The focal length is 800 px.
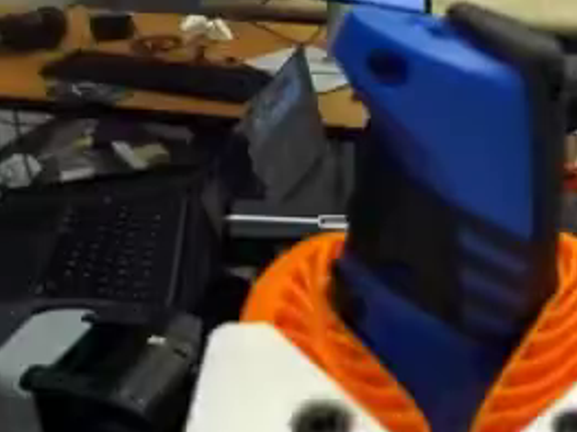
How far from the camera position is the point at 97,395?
36.4 cm

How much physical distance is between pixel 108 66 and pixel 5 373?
4.466ft

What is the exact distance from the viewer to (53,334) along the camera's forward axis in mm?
407

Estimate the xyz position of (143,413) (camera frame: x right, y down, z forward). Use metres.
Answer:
(-0.060, 0.084, 0.358)

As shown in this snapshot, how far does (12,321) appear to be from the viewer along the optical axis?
16.45 inches

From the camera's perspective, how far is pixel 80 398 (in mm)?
367

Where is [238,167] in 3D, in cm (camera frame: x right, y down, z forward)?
(-4.9, -4.9, 83.2)

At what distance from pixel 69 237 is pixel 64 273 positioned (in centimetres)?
7.3

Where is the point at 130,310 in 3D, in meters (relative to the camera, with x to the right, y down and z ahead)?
(-0.078, 0.048, 0.426)

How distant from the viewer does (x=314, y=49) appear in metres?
1.759

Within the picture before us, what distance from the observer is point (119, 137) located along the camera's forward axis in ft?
9.832

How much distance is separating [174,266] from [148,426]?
457 millimetres

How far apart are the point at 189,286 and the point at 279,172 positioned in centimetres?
14.1

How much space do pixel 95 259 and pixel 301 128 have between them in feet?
0.805

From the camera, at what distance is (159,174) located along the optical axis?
1019mm

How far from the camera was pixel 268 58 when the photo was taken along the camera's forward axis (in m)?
1.712

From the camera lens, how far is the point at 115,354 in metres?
0.394
